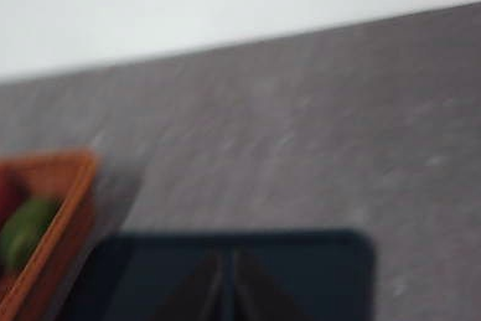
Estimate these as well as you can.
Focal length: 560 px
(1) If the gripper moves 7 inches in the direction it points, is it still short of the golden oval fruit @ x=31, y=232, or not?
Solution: Yes
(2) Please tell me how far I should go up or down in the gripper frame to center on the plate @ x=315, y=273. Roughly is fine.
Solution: 19 centimetres down
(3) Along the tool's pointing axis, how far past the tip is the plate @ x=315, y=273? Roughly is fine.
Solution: Approximately 27 centimetres
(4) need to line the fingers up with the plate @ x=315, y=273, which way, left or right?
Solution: Right
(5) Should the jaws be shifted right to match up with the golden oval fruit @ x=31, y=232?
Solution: No
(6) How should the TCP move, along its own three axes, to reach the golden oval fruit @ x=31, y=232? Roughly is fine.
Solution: 18 centimetres to the left, 20 centimetres down and 35 centimetres forward
